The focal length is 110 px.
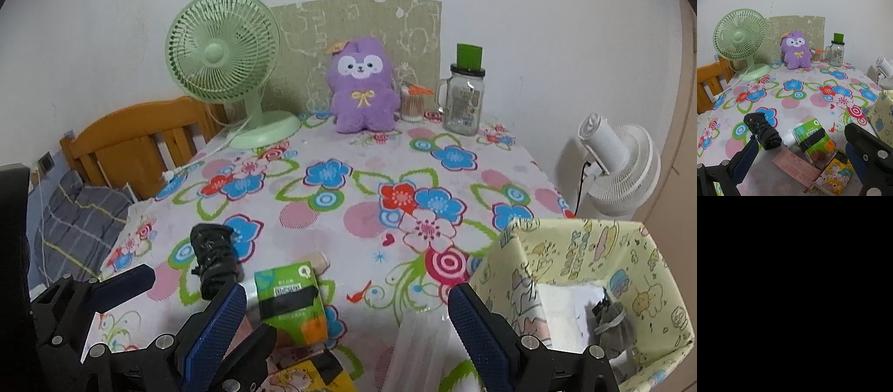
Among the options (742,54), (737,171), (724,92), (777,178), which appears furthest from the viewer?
(724,92)

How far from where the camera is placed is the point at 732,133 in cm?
23.6

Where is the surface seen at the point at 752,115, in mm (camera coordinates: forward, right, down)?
(231, -99, 39)

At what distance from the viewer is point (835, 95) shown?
33.6 centimetres

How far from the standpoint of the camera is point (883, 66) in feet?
1.785

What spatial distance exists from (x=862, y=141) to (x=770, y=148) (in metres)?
0.174

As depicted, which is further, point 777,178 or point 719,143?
point 719,143

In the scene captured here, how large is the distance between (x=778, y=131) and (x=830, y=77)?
1.060 feet

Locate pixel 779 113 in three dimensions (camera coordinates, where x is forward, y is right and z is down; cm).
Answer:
(28.4, -4.2, 4.2)

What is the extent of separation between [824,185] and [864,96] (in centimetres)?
33.2

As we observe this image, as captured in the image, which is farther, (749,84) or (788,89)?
(749,84)

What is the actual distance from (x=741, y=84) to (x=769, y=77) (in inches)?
5.13

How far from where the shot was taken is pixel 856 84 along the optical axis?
39.3 centimetres

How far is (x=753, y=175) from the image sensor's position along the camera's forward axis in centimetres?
15.4

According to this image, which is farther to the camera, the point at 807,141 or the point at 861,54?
the point at 861,54

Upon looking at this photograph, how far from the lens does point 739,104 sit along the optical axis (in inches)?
12.68

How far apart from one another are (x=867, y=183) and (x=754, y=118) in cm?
23.7

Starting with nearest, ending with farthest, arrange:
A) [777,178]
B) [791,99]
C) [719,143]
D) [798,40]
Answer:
[777,178], [719,143], [791,99], [798,40]

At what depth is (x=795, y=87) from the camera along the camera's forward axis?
0.382 metres

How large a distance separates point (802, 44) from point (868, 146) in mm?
531

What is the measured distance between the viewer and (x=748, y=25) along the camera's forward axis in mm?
294

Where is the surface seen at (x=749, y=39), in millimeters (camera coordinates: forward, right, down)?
(330, -170, -223)

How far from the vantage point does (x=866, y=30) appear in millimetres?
529
